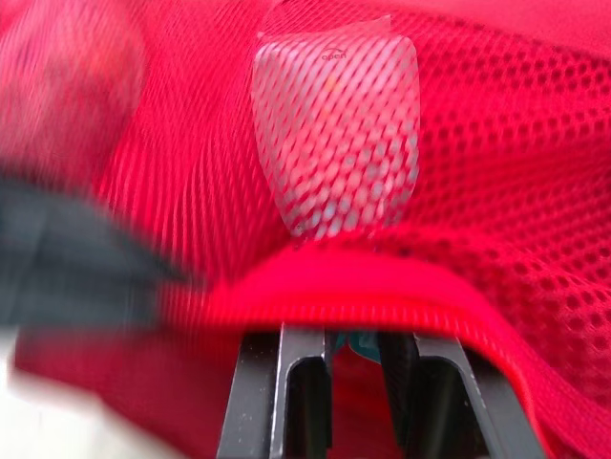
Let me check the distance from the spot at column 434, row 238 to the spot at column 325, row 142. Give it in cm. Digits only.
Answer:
3.4
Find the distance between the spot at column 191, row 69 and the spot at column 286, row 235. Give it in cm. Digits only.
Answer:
8.0
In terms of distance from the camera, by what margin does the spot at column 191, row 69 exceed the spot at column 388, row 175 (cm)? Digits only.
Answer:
4.1
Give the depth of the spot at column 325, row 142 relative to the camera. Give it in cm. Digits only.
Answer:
9.1
